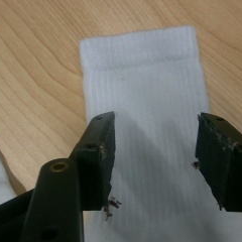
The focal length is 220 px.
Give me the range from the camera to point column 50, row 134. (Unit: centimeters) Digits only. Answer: 12.8
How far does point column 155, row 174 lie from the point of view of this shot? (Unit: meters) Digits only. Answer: 0.119
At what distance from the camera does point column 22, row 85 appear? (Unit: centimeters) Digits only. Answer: 13.6
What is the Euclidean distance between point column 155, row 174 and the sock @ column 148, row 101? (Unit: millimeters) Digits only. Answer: 42
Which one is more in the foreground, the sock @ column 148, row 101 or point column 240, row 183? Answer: point column 240, row 183
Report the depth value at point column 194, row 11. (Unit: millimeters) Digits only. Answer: 142
